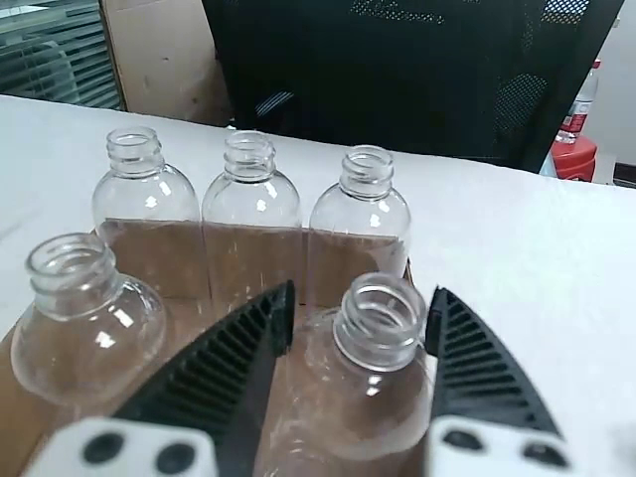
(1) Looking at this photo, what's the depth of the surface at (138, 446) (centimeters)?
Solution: 7.3 centimeters
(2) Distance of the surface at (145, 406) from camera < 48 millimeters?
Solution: No
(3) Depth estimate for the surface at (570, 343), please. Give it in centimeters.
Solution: 28.2 centimeters
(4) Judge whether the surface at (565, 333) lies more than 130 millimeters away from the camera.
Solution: Yes
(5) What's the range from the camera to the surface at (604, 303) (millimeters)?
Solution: 315 millimeters
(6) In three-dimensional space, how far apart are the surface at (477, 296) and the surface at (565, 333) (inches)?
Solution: 2.3 inches
